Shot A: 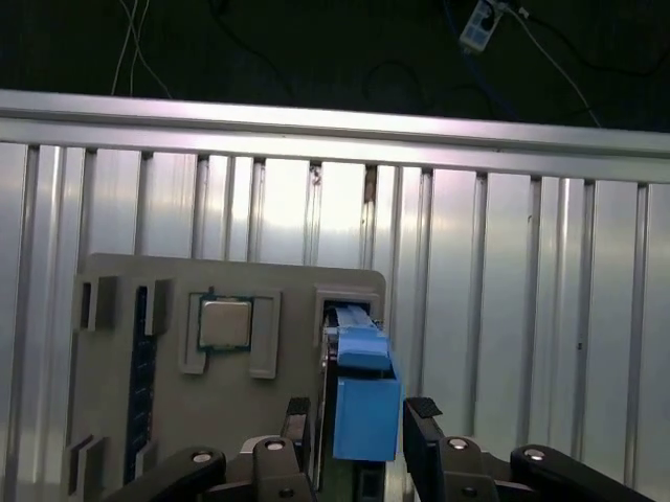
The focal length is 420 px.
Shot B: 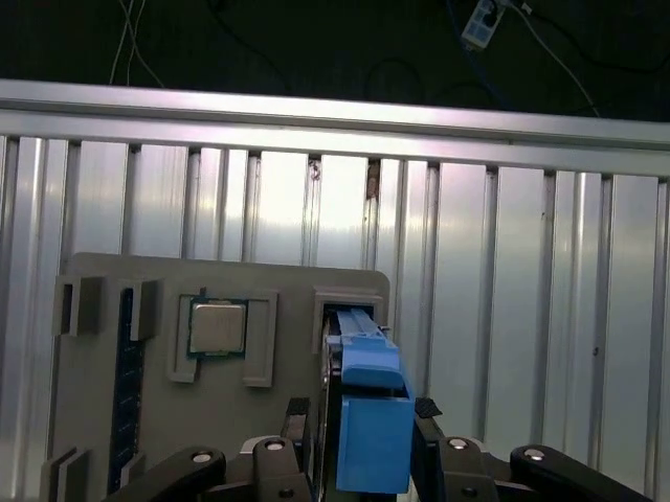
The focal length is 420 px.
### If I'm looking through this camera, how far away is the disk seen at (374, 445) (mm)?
116mm

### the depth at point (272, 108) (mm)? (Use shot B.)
277mm

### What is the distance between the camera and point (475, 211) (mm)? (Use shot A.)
301mm

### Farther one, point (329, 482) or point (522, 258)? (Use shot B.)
point (522, 258)

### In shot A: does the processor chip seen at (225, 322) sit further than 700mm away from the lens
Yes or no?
no

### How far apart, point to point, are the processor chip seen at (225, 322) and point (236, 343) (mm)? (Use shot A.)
16mm

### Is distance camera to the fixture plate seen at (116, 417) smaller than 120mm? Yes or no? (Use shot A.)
no

